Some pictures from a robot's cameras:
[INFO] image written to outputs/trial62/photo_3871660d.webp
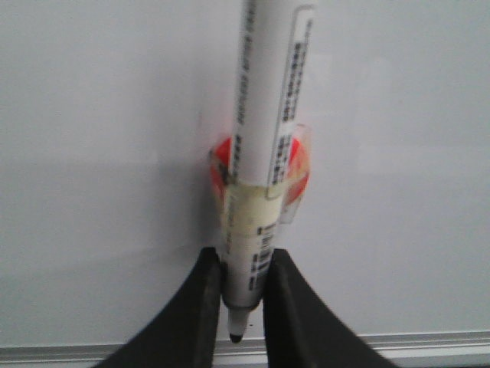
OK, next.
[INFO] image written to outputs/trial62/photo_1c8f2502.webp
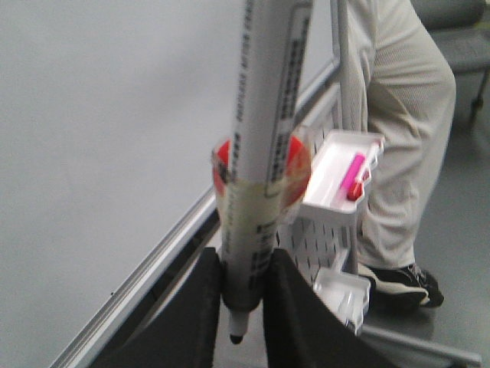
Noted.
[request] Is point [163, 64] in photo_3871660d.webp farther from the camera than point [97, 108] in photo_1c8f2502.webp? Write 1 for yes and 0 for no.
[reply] 0
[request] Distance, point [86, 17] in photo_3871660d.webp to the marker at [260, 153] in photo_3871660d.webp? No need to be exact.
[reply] 59 millimetres
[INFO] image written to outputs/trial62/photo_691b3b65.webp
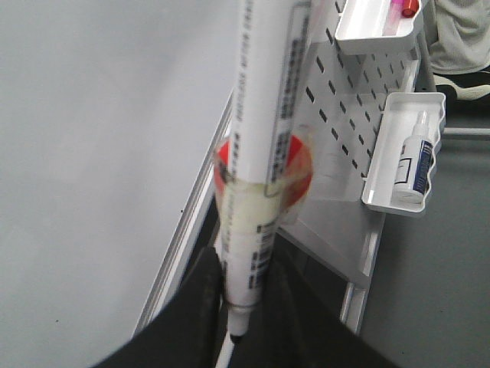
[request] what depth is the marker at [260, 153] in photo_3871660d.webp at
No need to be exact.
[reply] 86 millimetres
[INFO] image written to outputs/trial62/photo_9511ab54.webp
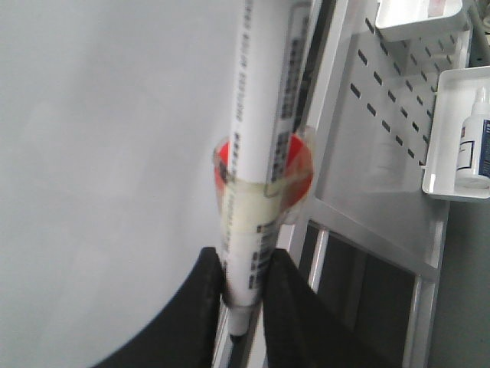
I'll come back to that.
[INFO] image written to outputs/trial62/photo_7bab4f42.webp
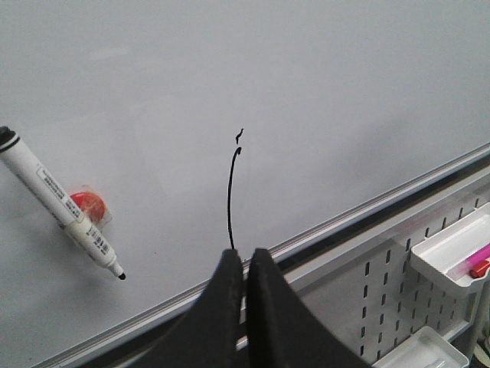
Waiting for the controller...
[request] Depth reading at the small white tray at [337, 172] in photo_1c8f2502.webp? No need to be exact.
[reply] 551 millimetres
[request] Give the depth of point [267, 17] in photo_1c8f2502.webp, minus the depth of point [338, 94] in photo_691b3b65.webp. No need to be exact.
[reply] -392 millimetres
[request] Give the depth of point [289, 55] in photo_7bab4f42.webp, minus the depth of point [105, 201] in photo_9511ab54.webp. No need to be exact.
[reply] 114 millimetres
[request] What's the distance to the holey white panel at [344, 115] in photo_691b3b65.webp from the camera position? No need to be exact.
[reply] 489 millimetres
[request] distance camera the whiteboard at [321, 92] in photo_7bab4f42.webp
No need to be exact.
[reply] 342 millimetres
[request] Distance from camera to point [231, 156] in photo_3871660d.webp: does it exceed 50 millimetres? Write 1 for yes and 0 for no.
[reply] 1
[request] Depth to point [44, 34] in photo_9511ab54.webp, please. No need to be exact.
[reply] 174 millimetres
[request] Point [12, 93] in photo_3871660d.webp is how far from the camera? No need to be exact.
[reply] 106 millimetres
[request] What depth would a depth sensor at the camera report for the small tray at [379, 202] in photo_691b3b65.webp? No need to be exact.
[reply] 552 millimetres
